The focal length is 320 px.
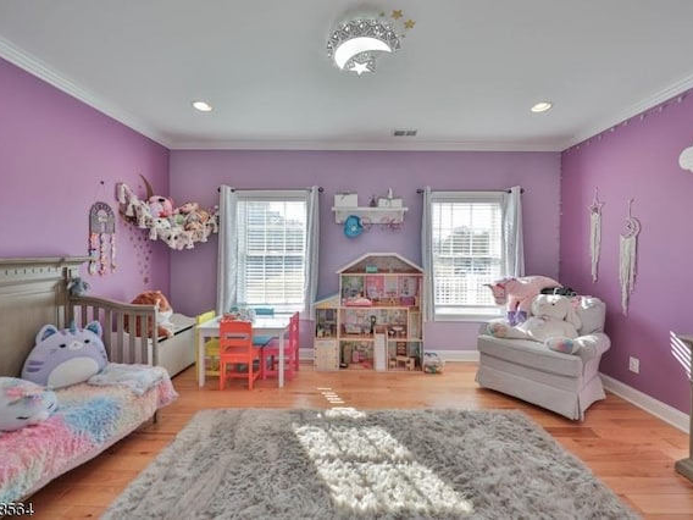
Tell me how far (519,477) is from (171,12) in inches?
125

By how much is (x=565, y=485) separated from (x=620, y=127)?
2980 mm

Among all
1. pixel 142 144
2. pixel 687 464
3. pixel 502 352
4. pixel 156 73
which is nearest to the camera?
pixel 687 464

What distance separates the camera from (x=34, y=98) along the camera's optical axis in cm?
232

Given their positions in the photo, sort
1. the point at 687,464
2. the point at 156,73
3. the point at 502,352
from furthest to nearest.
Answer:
the point at 502,352, the point at 156,73, the point at 687,464

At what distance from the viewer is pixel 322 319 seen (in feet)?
12.1

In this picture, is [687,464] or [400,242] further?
[400,242]

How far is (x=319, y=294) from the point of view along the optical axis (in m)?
3.85

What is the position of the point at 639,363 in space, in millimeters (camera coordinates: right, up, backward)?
(2488, -873, -2650)

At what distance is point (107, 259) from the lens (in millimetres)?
3000

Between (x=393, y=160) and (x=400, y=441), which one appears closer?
(x=400, y=441)

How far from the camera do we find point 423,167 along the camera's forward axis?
375cm

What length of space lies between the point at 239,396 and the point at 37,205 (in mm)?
2074

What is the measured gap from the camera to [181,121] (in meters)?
3.24

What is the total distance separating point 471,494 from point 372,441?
2.23ft

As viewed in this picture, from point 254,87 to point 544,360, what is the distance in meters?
3.15

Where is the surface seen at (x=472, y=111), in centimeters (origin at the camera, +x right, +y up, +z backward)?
(114, 133, -287)

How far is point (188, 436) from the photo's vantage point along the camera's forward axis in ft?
7.34

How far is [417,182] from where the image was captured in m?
3.76

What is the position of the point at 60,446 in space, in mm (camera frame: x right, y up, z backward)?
(-1394, -910, -1634)

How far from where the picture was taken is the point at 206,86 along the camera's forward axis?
8.30 feet

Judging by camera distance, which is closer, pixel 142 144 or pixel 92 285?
pixel 92 285

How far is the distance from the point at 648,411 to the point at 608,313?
850 mm
